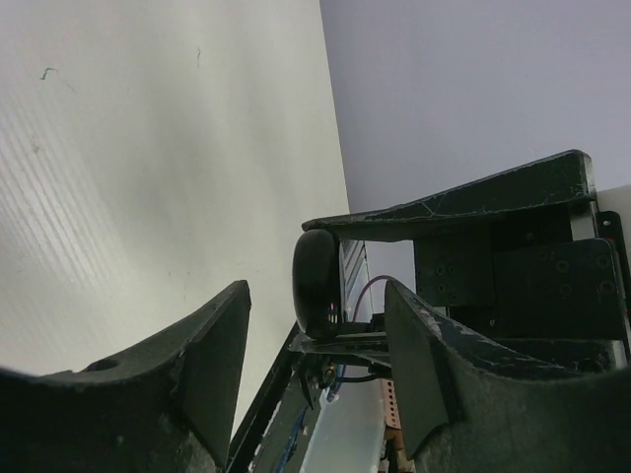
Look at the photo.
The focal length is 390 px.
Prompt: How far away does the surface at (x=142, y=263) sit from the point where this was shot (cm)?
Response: It's roughly 24.5 cm from the lens.

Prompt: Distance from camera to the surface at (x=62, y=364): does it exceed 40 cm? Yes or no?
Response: No

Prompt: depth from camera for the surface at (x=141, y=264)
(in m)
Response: I'd estimate 0.245 m.

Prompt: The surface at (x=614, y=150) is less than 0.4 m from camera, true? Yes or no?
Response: No

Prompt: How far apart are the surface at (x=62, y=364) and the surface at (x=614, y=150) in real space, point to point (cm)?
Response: Around 76.8 cm, point to point.

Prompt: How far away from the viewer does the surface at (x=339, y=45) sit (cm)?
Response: It's roughly 66.5 cm from the lens.

